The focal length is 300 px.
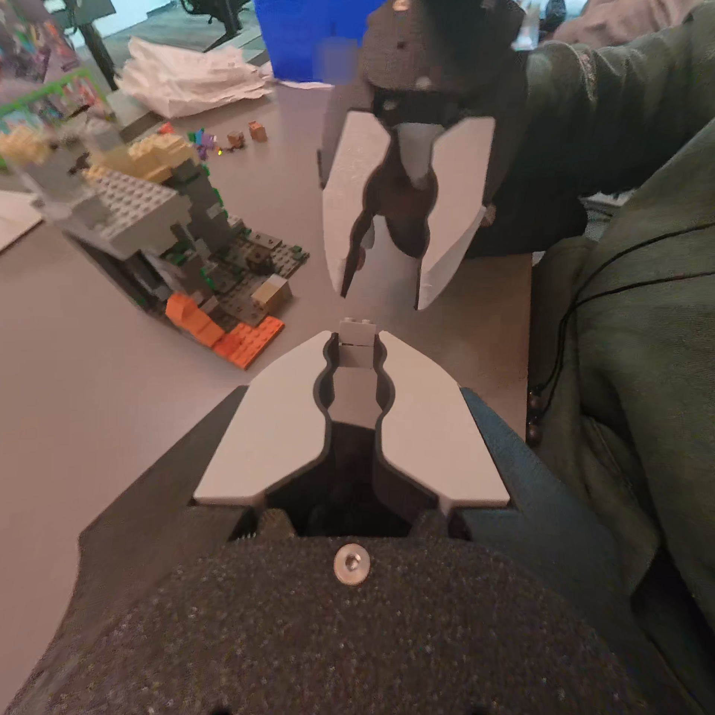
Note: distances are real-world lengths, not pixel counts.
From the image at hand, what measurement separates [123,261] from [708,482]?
0.342 m

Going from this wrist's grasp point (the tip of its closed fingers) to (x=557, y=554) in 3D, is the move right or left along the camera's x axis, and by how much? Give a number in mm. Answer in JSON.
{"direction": "right", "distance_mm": 38}

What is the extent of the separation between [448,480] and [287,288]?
8.68 inches

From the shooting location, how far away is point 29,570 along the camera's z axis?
0.163 meters

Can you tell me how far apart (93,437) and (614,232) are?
0.379 metres

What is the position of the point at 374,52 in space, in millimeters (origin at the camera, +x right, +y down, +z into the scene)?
(8, -152, 149)

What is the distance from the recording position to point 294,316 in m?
0.249

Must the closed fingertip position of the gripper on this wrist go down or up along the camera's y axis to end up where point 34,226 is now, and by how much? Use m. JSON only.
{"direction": "up", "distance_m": 0.140}

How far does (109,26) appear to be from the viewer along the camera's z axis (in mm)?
3701

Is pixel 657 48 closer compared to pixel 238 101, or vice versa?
pixel 657 48

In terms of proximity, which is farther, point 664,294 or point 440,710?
point 664,294

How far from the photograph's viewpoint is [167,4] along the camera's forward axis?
14.152 ft

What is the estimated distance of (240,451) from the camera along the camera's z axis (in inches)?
2.84

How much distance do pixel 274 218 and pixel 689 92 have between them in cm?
35.3

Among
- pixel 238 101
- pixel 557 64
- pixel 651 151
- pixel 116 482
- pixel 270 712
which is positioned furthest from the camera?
pixel 238 101

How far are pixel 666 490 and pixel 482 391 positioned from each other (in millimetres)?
98

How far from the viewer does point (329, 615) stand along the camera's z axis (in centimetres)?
4.3

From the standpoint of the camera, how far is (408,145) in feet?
0.609

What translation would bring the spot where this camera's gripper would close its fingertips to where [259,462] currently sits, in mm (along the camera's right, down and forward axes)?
(-21, 34, -74)

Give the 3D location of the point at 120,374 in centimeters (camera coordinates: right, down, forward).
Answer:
(-18.1, 1.3, 22.9)

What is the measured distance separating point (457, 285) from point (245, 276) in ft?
0.622

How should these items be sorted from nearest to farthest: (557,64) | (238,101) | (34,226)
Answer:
(557,64)
(34,226)
(238,101)

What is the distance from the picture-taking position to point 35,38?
40.5 cm

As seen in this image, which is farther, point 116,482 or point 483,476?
point 116,482

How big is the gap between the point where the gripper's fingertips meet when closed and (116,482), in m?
0.176

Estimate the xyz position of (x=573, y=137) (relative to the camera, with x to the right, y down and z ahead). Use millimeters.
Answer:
(172, -175, 239)

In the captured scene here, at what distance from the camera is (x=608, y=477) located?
0.147 meters
